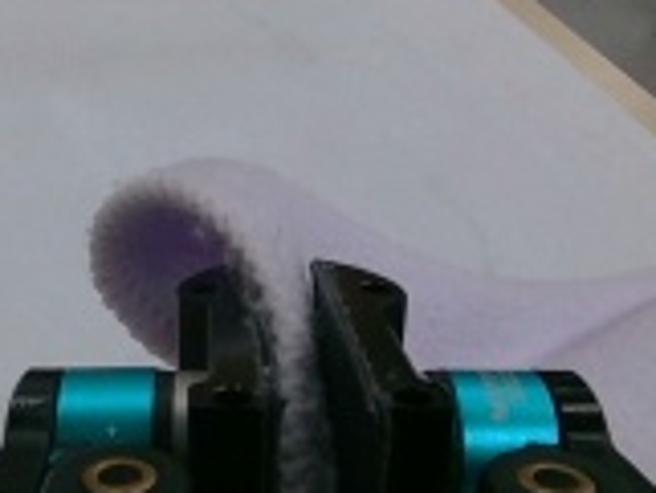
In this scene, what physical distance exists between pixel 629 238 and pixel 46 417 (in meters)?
0.36

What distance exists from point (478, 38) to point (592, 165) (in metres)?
0.10

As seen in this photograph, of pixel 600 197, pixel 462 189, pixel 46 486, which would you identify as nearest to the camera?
pixel 46 486

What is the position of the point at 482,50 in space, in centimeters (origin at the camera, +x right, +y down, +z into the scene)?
(7.9, -10.2, 48.8)

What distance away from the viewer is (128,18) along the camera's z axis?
1.165 feet

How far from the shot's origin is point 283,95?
0.36m

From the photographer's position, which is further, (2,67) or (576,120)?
(576,120)

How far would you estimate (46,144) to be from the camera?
0.28m

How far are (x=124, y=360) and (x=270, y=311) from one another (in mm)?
142

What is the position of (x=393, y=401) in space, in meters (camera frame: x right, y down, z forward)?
(0.005, 0.014, 0.078)

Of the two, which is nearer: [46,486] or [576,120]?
[46,486]

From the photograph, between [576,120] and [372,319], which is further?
[576,120]

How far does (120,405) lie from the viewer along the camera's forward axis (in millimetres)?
80

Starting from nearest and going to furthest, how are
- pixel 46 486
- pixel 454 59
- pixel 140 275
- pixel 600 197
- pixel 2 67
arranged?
pixel 46 486 < pixel 140 275 < pixel 2 67 < pixel 600 197 < pixel 454 59

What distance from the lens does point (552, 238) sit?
1.224ft

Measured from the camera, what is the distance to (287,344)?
0.10 meters

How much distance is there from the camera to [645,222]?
1.378 ft

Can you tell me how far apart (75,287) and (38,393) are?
0.16m

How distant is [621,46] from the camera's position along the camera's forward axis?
2.69 metres

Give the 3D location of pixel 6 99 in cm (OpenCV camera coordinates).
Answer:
(-10.6, -4.8, 28.3)

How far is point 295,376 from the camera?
0.09 metres
